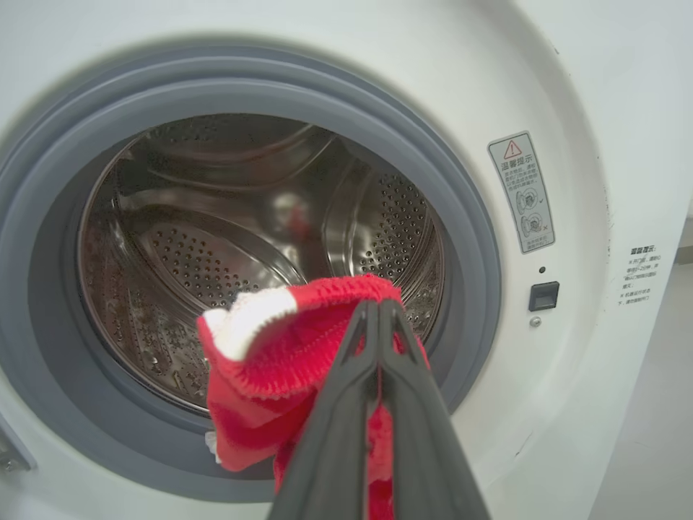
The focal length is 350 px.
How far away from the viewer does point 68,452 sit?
0.831 feet

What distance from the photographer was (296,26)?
6.73 inches

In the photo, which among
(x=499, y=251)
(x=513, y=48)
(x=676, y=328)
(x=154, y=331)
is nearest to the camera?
(x=513, y=48)

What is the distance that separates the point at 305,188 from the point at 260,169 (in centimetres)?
7.0

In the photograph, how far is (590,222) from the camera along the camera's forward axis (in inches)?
8.48

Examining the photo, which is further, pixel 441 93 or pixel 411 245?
pixel 411 245

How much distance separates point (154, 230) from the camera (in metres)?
0.565

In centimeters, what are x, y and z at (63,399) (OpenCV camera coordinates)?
(-18.6, 9.2, 23.7)

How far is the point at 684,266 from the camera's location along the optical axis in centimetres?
112.8

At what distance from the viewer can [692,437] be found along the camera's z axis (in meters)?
0.561

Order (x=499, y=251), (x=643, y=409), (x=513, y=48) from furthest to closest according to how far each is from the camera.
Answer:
(x=643, y=409), (x=499, y=251), (x=513, y=48)

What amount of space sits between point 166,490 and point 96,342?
0.131 m

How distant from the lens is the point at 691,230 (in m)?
1.184

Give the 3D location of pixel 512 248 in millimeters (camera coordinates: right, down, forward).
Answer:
(113, -7, 229)

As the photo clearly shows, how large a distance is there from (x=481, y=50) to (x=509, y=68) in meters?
0.018

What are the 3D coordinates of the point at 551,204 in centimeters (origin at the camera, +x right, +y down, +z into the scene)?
(13.4, -3.7, 21.8)

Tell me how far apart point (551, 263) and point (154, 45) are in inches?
10.29

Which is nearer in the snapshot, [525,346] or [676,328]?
[525,346]

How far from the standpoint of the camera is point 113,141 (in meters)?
0.185

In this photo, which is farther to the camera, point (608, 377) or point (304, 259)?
point (304, 259)

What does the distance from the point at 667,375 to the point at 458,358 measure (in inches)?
31.77

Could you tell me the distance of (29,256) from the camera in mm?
201

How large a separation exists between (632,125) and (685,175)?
6.0cm
